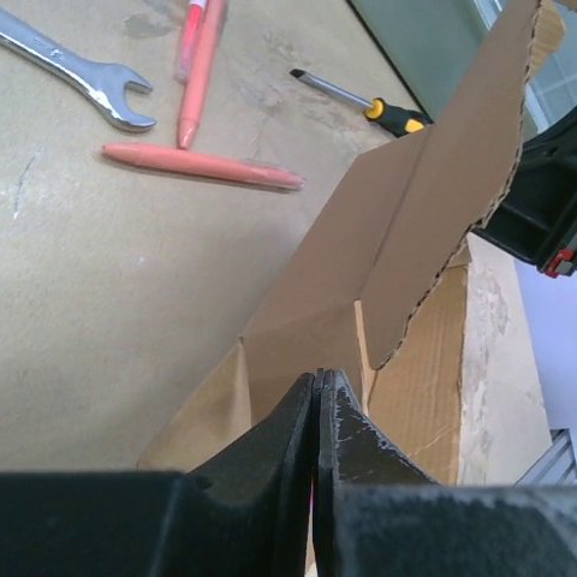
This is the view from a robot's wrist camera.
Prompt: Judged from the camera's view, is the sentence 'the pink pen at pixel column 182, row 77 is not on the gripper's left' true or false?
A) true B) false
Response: B

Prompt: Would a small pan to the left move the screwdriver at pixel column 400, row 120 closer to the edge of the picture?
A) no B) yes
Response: B

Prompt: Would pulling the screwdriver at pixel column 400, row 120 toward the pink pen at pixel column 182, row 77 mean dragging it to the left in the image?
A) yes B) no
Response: A

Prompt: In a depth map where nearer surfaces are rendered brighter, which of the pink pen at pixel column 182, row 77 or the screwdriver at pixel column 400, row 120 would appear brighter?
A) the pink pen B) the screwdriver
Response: A

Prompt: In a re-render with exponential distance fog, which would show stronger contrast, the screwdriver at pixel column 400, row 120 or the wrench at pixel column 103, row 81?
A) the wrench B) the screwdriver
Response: A

